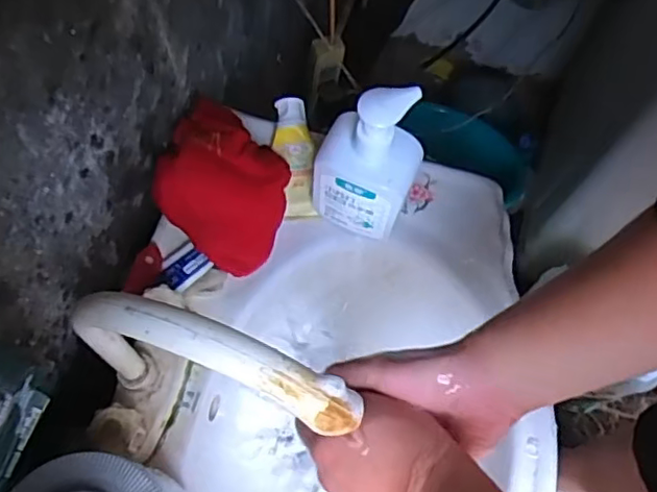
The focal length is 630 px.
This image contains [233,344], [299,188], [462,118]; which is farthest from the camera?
[462,118]

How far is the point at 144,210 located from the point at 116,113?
113 millimetres

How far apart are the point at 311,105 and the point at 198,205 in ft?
2.039

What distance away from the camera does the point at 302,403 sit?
12.54 inches

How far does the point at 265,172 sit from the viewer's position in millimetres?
581

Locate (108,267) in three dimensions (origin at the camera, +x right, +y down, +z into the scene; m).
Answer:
(-0.194, 0.019, 0.553)

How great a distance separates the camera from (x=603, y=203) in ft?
3.445

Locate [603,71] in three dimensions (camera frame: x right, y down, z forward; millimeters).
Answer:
(420, -267, 957)

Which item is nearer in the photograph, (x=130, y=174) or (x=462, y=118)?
(x=130, y=174)

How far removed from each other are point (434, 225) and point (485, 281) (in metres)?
0.075

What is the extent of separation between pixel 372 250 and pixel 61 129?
317 mm

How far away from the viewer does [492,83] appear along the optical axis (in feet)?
5.251

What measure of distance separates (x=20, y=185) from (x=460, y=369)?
1.011 ft

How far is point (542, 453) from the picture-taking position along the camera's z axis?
0.535 m

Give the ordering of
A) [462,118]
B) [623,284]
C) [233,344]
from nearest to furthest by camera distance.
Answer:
[233,344], [623,284], [462,118]

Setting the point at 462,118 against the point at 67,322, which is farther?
the point at 462,118

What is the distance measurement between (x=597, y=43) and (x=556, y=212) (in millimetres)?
331

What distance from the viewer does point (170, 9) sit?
1.777ft

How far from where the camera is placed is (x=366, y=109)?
1.498 feet

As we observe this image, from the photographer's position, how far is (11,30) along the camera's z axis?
35.6cm

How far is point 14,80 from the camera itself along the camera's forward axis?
0.368 m

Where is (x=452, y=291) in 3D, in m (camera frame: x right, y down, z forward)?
(0.124, 0.045, 0.627)

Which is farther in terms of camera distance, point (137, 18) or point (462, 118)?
point (462, 118)
